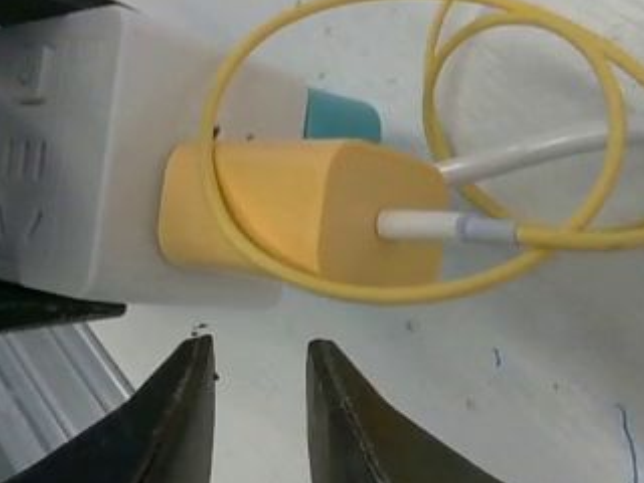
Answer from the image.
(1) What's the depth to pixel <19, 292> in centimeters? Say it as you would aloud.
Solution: Seventeen centimetres.
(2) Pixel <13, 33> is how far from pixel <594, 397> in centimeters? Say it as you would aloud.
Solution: Eighteen centimetres.
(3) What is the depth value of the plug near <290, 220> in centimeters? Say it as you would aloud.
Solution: Fourteen centimetres.
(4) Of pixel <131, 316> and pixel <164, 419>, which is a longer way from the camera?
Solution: Pixel <131, 316>.
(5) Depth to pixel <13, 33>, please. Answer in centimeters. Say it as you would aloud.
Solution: Seventeen centimetres.
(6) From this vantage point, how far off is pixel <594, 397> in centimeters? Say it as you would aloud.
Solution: Twenty-three centimetres.
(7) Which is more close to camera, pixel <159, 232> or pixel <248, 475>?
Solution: Pixel <159, 232>.
